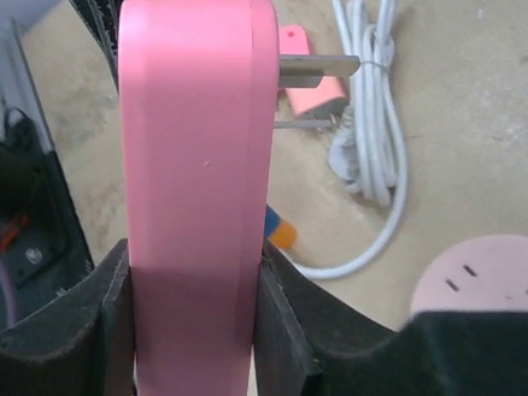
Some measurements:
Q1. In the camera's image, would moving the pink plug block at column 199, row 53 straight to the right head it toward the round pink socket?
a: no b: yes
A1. b

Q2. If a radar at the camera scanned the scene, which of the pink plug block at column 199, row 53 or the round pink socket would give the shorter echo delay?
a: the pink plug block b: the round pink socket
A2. a

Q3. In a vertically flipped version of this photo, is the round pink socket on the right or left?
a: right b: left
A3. a

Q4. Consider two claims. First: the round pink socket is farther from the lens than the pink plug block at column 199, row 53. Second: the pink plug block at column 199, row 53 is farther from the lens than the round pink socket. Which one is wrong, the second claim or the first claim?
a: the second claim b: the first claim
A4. a

